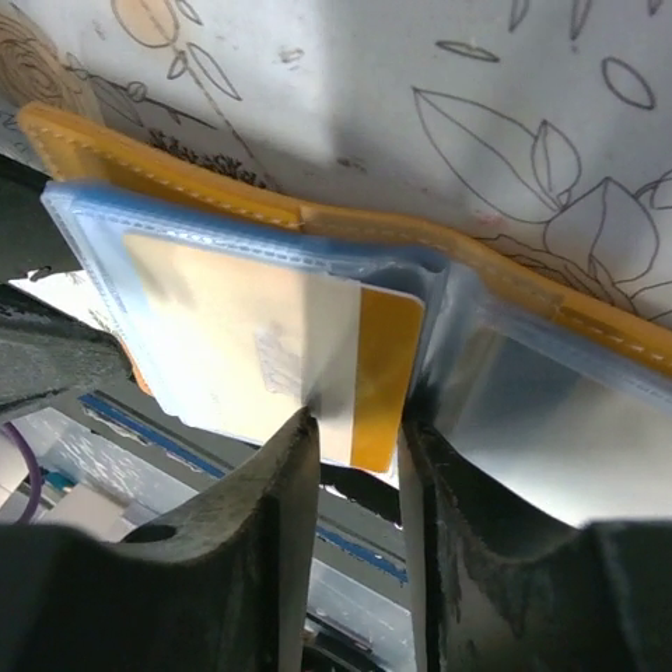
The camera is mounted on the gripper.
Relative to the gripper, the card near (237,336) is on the left.
